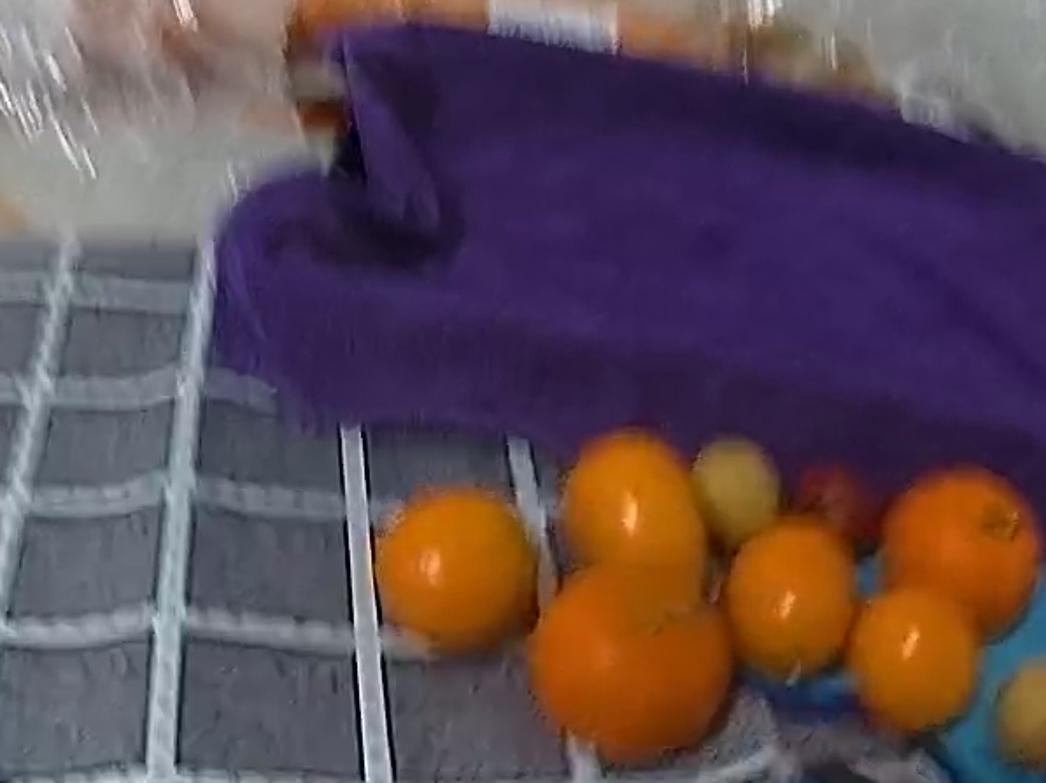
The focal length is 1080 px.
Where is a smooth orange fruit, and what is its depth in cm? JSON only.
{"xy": [456, 570], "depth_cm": 21.9}
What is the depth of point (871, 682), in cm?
21.7
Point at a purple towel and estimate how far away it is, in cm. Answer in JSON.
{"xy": [552, 244], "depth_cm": 34.5}
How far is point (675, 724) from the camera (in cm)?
20.3
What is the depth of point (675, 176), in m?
0.393
